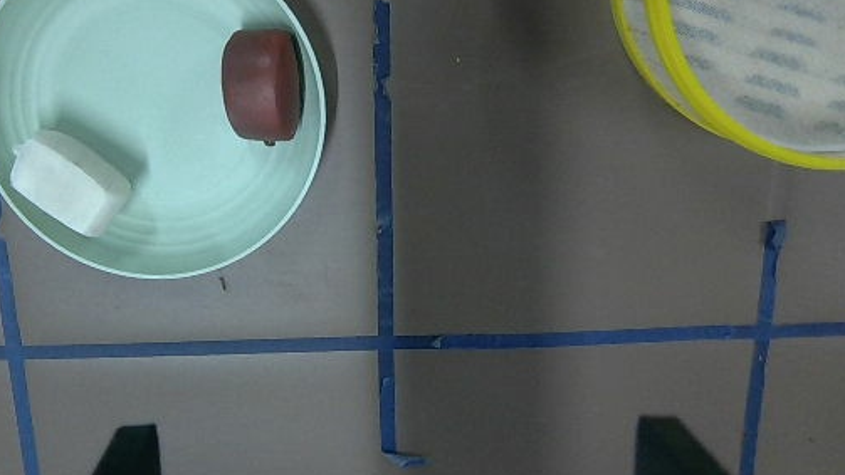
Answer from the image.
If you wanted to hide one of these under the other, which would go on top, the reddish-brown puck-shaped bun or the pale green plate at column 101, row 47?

the pale green plate

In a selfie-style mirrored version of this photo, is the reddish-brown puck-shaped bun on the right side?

yes

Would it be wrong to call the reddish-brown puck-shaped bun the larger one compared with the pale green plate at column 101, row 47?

yes

